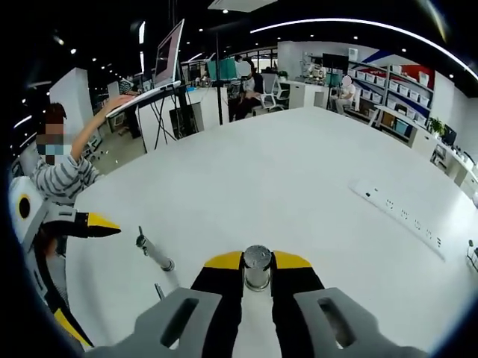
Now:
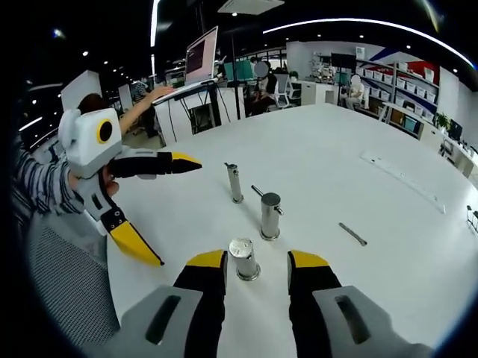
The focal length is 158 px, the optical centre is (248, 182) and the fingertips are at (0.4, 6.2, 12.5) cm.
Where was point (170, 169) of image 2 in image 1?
[91, 233]
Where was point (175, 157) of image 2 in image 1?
[91, 223]
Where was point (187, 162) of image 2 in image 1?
[105, 228]
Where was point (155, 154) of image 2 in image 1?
[73, 218]
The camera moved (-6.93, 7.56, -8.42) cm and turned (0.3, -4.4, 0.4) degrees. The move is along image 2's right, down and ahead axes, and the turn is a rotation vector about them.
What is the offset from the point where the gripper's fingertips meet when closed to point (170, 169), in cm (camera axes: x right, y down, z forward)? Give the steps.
In image 1: (91, 233)
Lens distortion: too large to triangulate
Estimated depth ≈ 20.6 cm
Right of the camera ≈ -11.1 cm
Down from the camera ≈ -1.8 cm
From the fingertips = (right, down, depth) − fingertips = (-11.1, -1.8, 20.6) − (0.4, 6.2, 12.5) = (-11.5, -8.0, 8.1) cm
Would closing now pinch that exact spot? no
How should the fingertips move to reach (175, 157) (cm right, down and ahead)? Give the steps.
In image 1: (91, 223)
Lens distortion: too large to triangulate
Estimated depth ≈ 20.6 cm
Right of the camera ≈ -10.3 cm
Down from the camera ≈ -3.5 cm
From the fingertips = (right, down, depth) − fingertips = (-10.3, -3.5, 20.6) − (0.4, 6.2, 12.5) = (-10.7, -9.7, 8.1) cm
Would closing now pinch that exact spot? no
